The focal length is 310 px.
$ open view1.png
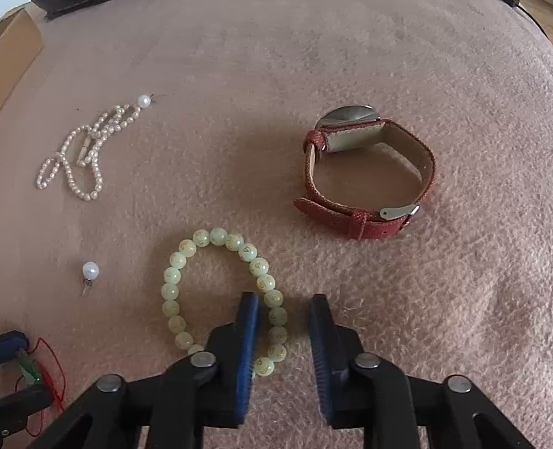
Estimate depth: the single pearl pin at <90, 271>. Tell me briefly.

Roughly 13.0 cm.

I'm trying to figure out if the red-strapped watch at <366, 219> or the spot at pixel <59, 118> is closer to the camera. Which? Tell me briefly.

The red-strapped watch at <366, 219>, by the look of it.

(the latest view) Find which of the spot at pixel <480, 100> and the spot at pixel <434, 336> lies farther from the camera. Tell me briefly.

The spot at pixel <480, 100>, it's more distant.

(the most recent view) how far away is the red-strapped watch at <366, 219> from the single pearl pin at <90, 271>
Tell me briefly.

Approximately 12.9 cm.

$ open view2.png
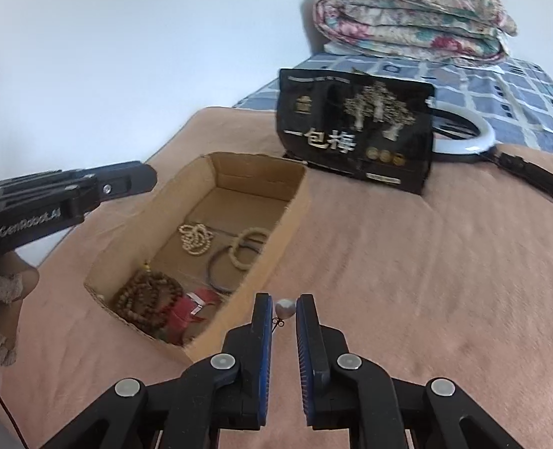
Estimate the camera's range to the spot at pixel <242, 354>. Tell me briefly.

Approximately 8.3 cm.

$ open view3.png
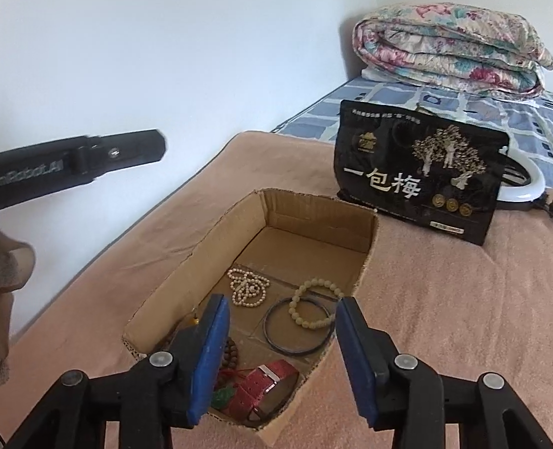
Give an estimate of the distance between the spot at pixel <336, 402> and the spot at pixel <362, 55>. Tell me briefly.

Roughly 108.9 cm.

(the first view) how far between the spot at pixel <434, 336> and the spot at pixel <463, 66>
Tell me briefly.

It comes to 17.8 cm.

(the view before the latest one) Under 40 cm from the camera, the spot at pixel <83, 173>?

yes

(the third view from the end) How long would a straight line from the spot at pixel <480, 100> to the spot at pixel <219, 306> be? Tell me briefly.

Somewhere around 19.2 cm.

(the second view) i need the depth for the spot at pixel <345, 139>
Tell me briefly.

About 41.2 cm from the camera.

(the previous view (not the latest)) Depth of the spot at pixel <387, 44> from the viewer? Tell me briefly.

92.1 cm from the camera.

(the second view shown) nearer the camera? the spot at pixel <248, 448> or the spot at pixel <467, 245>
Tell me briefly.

Should be the spot at pixel <248, 448>.

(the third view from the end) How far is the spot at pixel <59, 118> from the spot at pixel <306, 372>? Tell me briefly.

They're about 23.7 cm apart.

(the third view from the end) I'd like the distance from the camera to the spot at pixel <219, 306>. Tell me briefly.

The depth is 12.5 cm.

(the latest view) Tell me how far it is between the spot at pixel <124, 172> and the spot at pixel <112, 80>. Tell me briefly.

It comes to 15.8 cm.

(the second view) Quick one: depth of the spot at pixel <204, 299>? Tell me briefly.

25.3 cm from the camera.

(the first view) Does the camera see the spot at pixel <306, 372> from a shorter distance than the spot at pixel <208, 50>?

yes

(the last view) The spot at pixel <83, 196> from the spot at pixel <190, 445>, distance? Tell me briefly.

About 38.6 cm.

